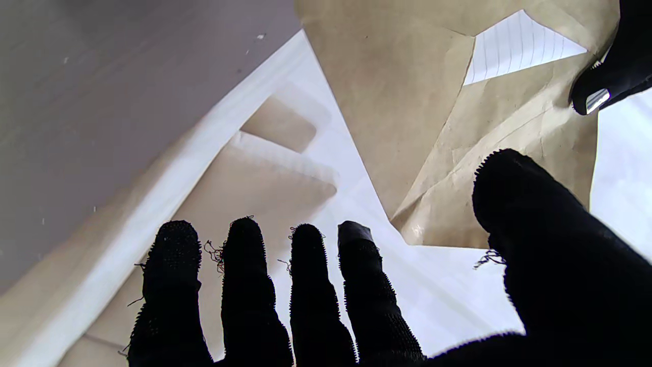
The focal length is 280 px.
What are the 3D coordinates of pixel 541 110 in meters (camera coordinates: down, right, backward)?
(-0.047, 0.142, -0.178)

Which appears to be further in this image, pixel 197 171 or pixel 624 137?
pixel 624 137

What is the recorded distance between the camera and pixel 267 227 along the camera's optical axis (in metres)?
0.495

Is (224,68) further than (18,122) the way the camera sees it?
Yes

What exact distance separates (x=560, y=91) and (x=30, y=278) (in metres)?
0.620

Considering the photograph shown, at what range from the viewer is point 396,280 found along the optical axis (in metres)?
0.509

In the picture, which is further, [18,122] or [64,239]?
[64,239]

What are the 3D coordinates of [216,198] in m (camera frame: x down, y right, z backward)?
(0.026, -0.185, -0.492)

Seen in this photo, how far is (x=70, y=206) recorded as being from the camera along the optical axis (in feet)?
1.138

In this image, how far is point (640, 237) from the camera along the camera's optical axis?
0.670 metres

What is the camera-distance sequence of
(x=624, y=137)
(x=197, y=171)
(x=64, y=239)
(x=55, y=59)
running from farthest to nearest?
(x=624, y=137)
(x=197, y=171)
(x=64, y=239)
(x=55, y=59)

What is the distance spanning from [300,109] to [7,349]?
58.8cm

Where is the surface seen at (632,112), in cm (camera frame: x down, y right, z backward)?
(-20.6, 90.5, -78.9)

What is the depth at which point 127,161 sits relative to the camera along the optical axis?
382mm

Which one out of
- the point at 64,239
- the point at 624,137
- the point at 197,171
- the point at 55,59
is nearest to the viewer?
the point at 55,59

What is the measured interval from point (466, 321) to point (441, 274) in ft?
0.316

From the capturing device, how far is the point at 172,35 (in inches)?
11.03

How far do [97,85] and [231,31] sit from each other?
0.175 metres

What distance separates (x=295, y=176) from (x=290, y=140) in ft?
0.229

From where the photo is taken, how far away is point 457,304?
0.522 meters

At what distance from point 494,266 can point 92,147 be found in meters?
0.682

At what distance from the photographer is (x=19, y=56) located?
0.180 metres

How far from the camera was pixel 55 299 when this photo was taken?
1.374 feet
